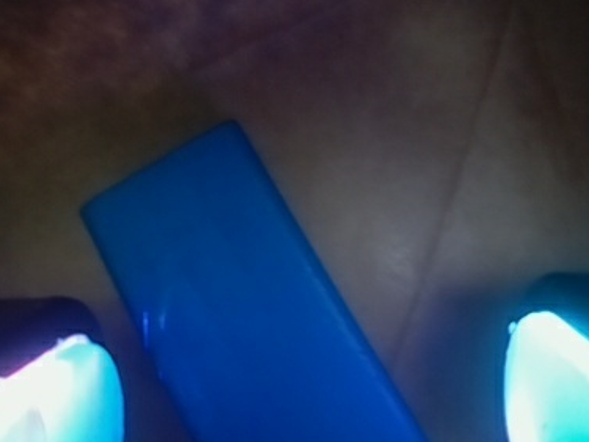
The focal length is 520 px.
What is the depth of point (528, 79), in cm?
9.5
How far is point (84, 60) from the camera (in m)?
0.095
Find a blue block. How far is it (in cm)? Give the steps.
Pixel: (303, 430)
Edge pixels: (171, 393), (337, 294)
Size in the image = √((337 − 171)² + (393 − 294)²) = 193 px
Physical size ≈ 2.9 cm
Distance = focal length × physical size / size in the image = 520 × 2.9 / 193 = 7.8 cm
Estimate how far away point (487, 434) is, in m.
0.085
